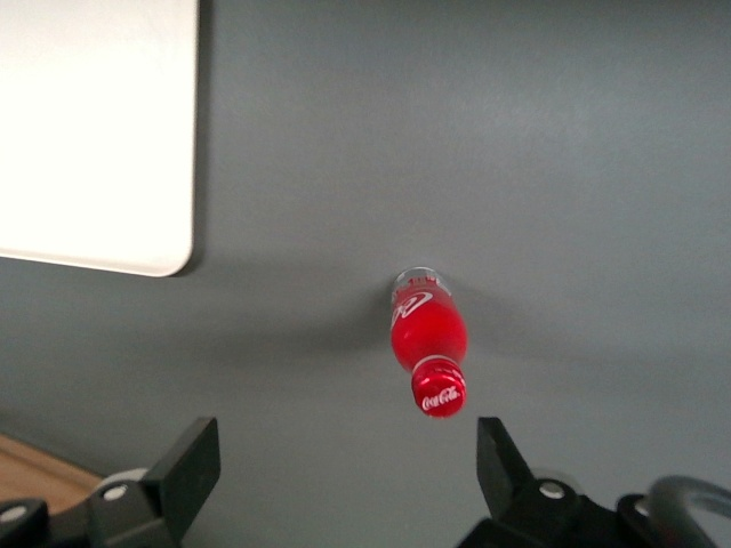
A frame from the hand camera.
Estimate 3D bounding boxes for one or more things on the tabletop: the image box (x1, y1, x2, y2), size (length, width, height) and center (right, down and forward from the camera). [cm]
1. red Coca-Cola bottle: [391, 267, 467, 418], [4.4, 3.8, 19.2], [4.0, 3.1, 30.9] cm

